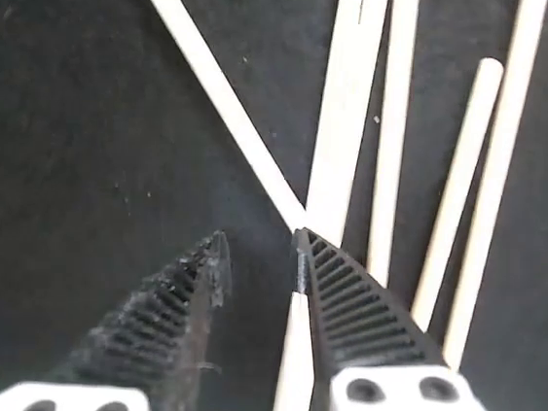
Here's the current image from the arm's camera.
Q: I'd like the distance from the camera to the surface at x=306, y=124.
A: 124 mm
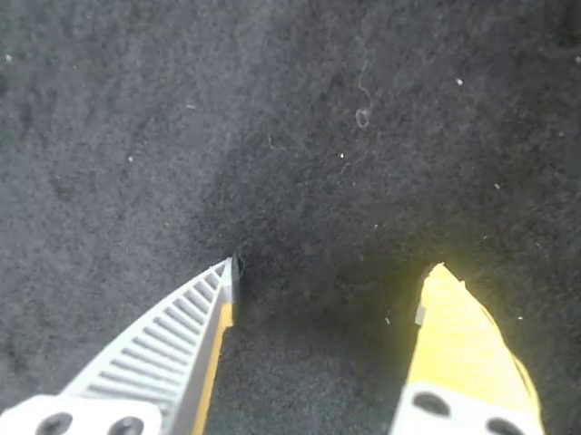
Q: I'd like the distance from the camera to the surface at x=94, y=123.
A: 124 mm
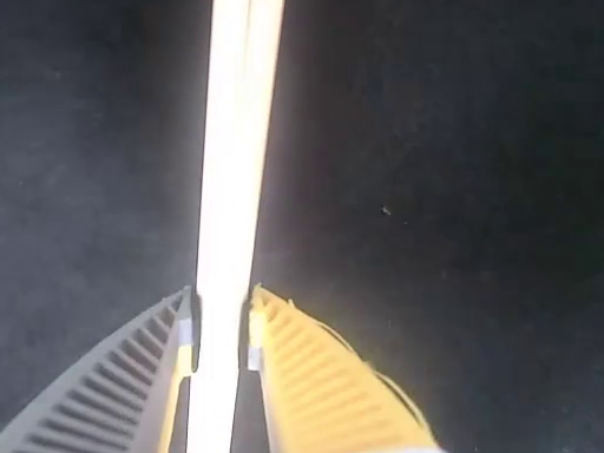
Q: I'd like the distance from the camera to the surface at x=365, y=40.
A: 154 mm
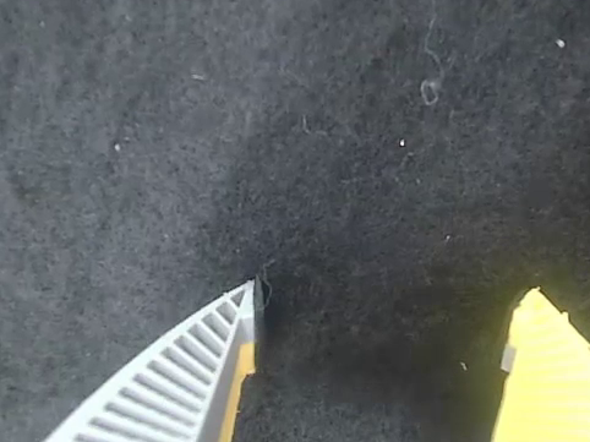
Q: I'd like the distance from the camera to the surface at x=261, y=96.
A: 122 mm
